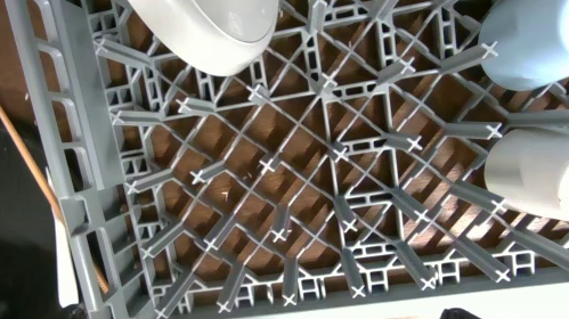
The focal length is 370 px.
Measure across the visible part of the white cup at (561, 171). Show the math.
Actual span ≈ 6.4 cm
Edges: (554, 217), (568, 128)
Span in pixels = √((568 - 554)² + (217 - 128)²) = 90 px
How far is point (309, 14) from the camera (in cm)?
28.5
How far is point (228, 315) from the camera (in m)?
0.372
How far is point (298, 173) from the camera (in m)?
0.354
